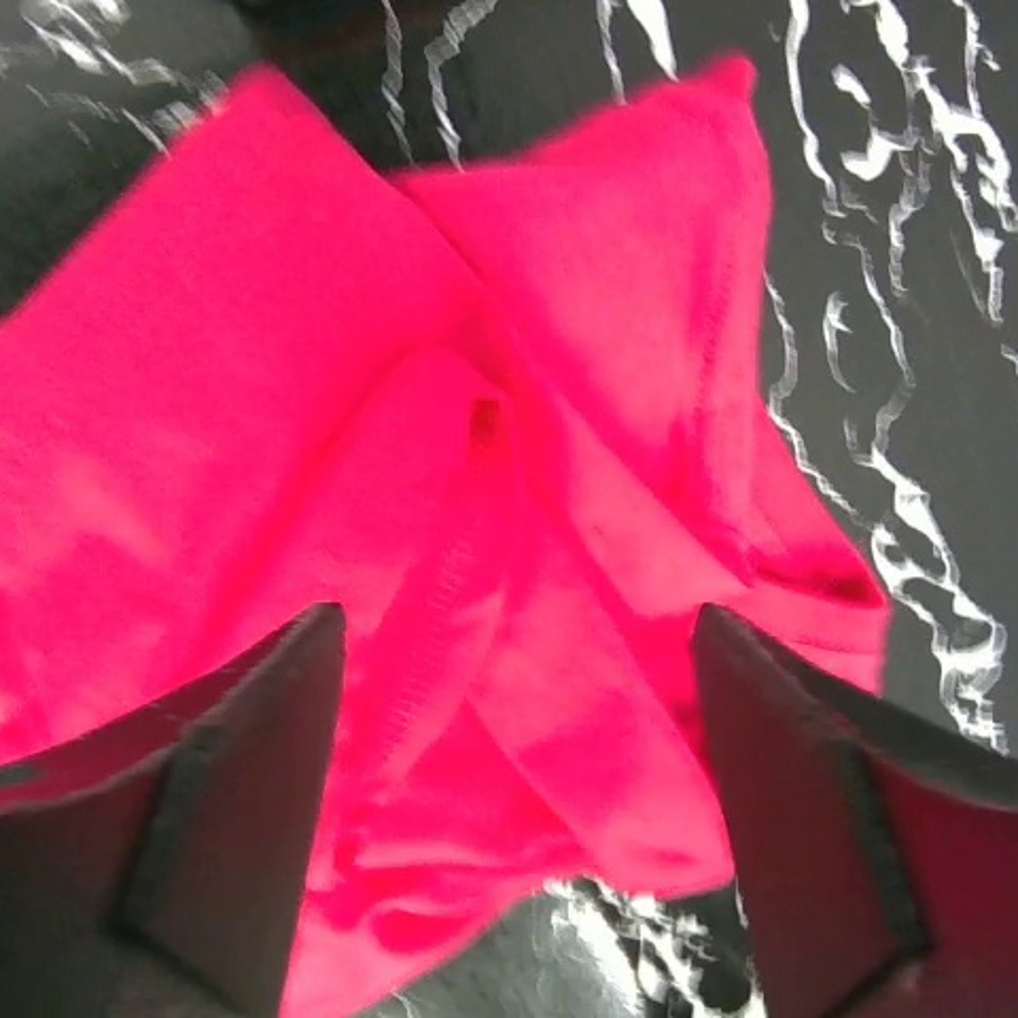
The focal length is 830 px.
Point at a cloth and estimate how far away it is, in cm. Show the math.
Location: (448, 404)
Opposite edges: (216, 114), (429, 966)
Size in the image = √((429 − 216)² + (966 − 114)²) = 878 px
Real size ≈ 23.6 cm
Depth = focal length × real size ÷ size in the image = 830 × 23.6 ÷ 878 = 22.3 cm
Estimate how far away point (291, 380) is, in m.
0.205
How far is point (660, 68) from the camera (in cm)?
22.3
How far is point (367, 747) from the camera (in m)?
0.226
